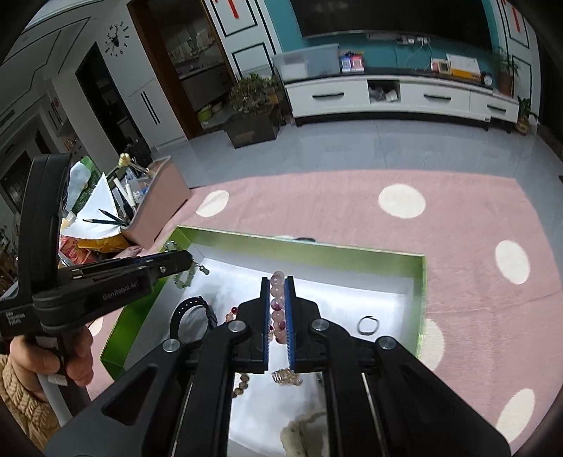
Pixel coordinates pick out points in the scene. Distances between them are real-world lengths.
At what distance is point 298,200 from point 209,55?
159.65 inches

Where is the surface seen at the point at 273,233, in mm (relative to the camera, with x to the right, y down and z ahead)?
(-8, 8, 302)

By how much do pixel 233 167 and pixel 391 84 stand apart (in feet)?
4.431

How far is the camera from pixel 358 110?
1341 mm

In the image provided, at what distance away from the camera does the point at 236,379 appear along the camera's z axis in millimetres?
177

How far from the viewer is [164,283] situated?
0.793 ft

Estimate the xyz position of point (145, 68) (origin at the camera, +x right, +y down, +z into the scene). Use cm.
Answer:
(-151.7, -182.7, 160.4)

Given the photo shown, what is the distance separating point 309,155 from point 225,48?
133.1 centimetres

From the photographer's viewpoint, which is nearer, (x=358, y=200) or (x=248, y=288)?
(x=248, y=288)

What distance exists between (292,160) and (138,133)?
257.7 cm

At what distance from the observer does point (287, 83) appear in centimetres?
133.0

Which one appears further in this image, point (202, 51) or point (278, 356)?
point (202, 51)

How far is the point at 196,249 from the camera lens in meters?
0.287

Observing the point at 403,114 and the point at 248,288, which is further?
the point at 403,114

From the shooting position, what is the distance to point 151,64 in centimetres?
156.9

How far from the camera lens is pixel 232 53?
1422mm

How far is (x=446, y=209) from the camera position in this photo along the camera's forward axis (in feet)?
0.777
